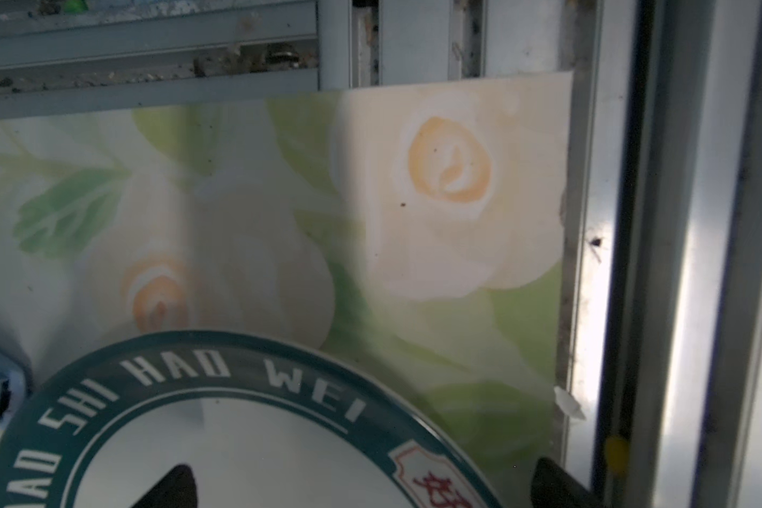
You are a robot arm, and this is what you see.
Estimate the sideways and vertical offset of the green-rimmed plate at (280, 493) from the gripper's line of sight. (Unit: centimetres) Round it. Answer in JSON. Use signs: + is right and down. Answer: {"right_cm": -2, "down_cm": 2}
